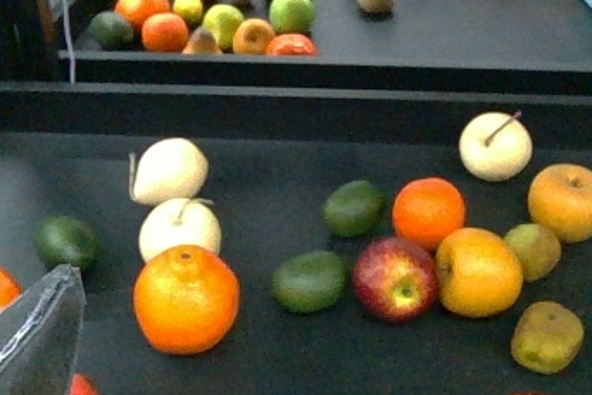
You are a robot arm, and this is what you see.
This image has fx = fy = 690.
### If the photo were rotated 360 degrees, which side would the red apple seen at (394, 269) end up on, right or left?
right

### If the camera swivels sideways, in which direction, right or left, does the red apple get centred before it is lost?
right

